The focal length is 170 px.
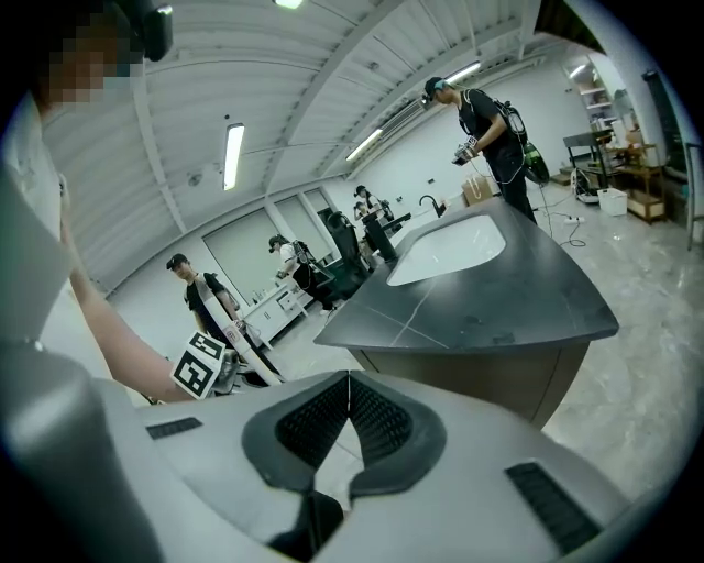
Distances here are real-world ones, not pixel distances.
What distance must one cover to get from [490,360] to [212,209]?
384.6 centimetres

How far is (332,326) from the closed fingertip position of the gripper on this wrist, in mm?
290

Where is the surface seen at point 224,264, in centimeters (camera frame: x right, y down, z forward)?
(-240.2, -43.2, 268.2)

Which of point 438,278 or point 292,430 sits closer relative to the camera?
point 292,430

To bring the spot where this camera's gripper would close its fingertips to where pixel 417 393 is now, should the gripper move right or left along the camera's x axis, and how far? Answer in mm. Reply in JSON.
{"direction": "right", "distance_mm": 42}

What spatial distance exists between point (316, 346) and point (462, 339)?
6.446ft

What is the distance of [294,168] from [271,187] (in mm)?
641

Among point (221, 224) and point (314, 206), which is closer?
point (221, 224)

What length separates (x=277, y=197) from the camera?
334.0 cm

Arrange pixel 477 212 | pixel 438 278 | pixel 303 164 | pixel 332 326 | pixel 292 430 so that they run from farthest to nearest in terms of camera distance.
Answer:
pixel 303 164 > pixel 477 212 > pixel 332 326 > pixel 438 278 > pixel 292 430

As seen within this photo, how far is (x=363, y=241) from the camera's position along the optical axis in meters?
4.499

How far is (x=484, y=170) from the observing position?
2715 mm

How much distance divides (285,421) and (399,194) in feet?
17.299

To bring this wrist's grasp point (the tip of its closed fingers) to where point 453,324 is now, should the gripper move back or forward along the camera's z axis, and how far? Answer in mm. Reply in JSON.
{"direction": "forward", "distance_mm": 82}

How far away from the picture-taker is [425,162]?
3.434m

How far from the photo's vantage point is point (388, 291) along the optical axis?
38.2cm

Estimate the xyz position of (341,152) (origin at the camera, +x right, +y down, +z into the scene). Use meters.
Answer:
(-0.238, -3.042, 3.136)

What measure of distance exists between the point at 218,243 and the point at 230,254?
32.6cm

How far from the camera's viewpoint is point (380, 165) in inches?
161.57

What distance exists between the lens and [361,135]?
2.843 meters

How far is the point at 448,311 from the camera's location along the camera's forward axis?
213 millimetres

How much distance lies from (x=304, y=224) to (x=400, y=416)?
423.5 cm

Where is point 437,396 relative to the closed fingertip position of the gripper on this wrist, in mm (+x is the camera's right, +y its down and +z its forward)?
(52, 4, -34)

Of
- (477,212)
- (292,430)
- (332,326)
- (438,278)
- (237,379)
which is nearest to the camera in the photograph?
(292,430)

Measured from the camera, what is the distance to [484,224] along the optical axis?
0.399 m

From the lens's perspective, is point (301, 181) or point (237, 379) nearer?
point (237, 379)

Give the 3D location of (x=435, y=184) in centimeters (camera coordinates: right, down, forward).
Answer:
(214.0, -266.7, 363.2)
